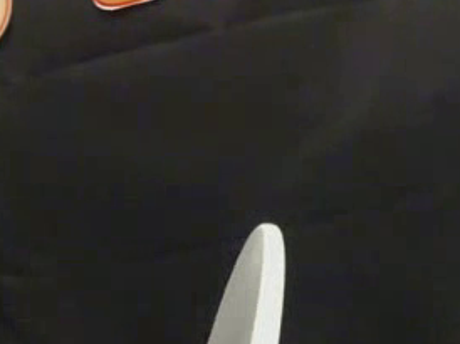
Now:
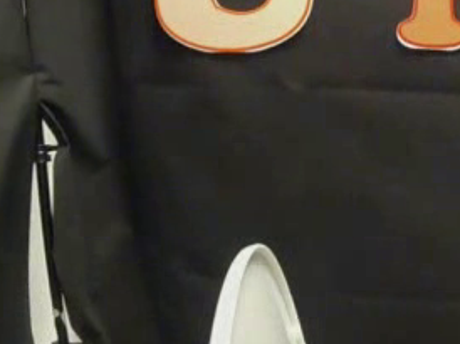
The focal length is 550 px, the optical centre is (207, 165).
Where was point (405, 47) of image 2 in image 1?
[106, 10]
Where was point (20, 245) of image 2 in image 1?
out of view
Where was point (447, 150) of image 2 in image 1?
[182, 99]
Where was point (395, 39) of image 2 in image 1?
[94, 5]
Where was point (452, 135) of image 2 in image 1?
[182, 84]
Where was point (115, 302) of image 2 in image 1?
out of view
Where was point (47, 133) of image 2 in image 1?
out of view
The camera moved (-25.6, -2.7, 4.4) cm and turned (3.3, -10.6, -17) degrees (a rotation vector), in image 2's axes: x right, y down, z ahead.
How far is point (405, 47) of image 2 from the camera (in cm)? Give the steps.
Match in image 1: (106, 10)
Lens distortion: too large to triangulate
Depth by eye ≈ 89.2 cm
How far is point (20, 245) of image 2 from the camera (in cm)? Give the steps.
Match in image 1: out of view, so can't triangulate
Depth by eye ≈ 102.2 cm
